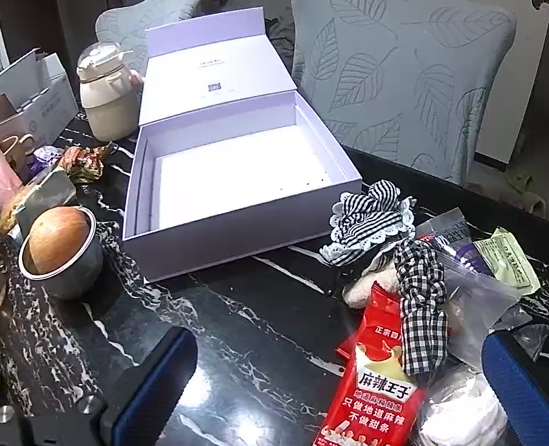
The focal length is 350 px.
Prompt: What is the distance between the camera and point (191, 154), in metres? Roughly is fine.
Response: About 0.46 m.

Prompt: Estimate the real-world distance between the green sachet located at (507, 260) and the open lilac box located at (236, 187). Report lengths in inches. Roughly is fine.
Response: About 12 in.

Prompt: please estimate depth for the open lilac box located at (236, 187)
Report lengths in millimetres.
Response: About 398 mm.

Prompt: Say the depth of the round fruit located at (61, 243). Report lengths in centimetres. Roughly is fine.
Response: About 28 cm.

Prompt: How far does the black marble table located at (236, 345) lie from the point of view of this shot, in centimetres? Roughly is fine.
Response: About 26 cm.

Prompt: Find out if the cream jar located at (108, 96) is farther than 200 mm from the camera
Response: Yes.

